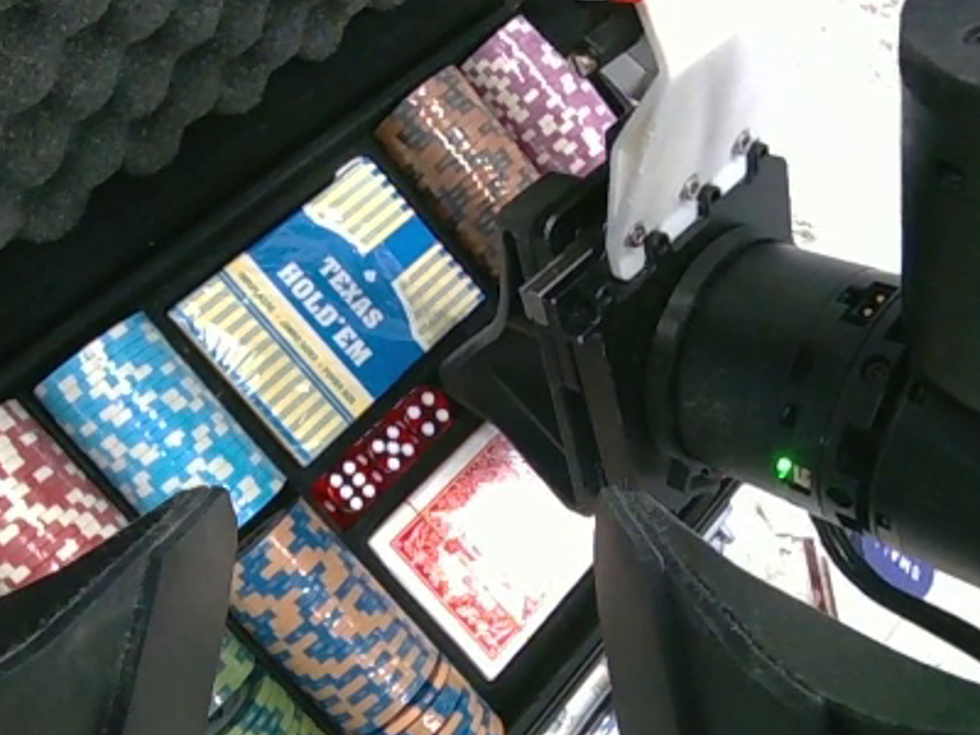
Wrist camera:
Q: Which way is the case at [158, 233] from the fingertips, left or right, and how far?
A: Around 8.3 centimetres left.
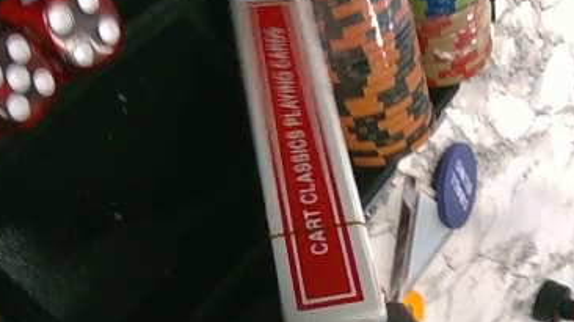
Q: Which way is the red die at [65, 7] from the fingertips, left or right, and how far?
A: Around 5.1 centimetres left.
